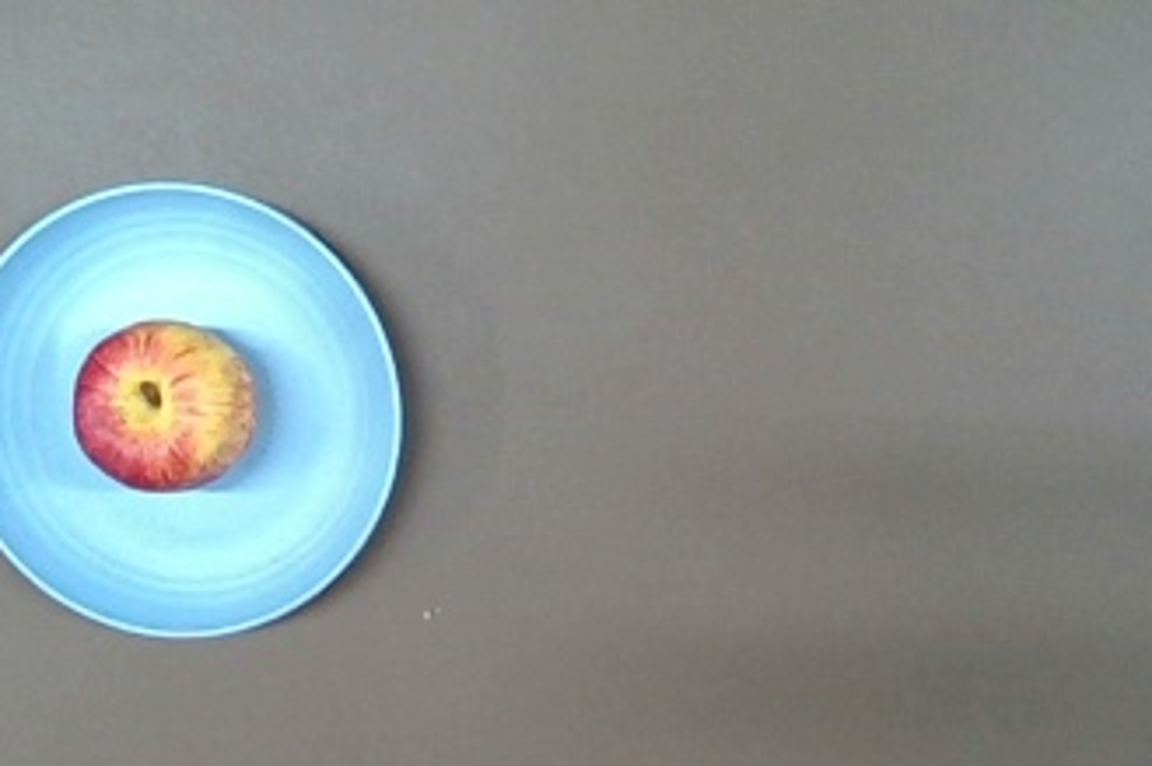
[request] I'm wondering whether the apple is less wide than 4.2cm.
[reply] no
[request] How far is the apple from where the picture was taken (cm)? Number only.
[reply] 55.2
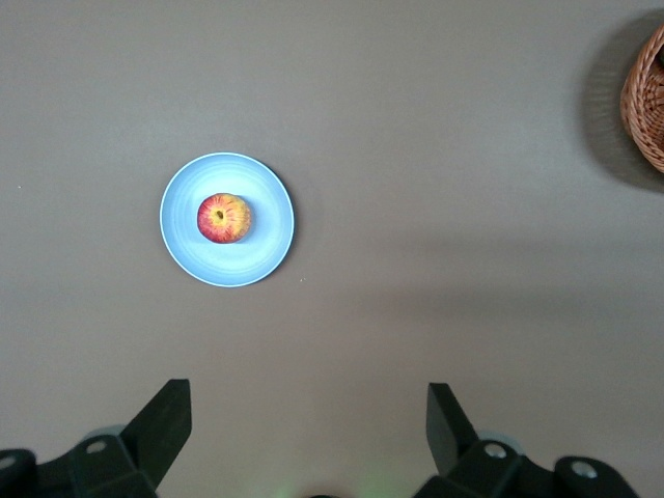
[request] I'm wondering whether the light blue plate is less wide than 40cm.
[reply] yes
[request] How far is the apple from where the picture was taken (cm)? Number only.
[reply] 55.4
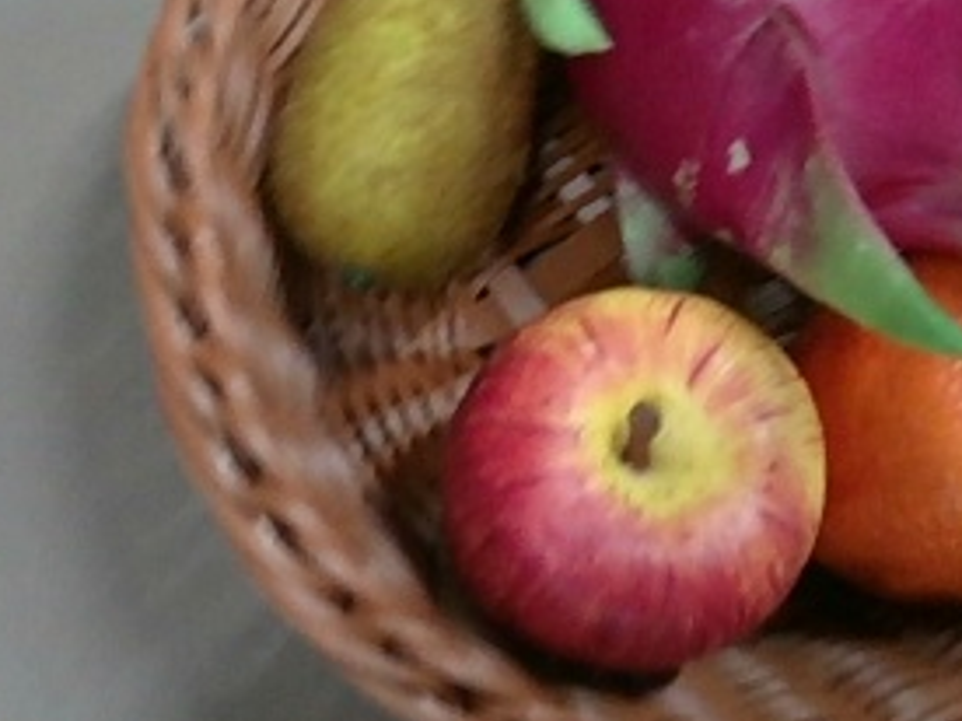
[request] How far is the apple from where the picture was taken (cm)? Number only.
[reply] 24.3
